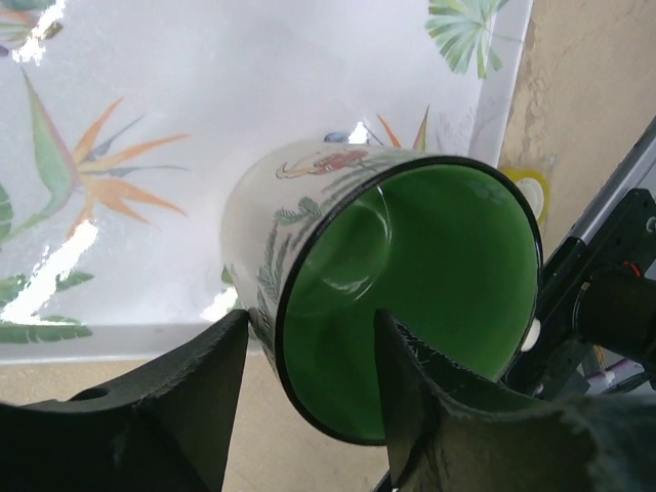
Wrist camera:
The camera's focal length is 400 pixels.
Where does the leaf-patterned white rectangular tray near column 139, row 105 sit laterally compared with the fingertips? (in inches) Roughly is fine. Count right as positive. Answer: -3
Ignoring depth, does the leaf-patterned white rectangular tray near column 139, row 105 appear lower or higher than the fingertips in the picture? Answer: higher
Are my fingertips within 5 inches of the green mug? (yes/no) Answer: yes
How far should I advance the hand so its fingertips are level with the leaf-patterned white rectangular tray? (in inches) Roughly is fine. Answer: 3
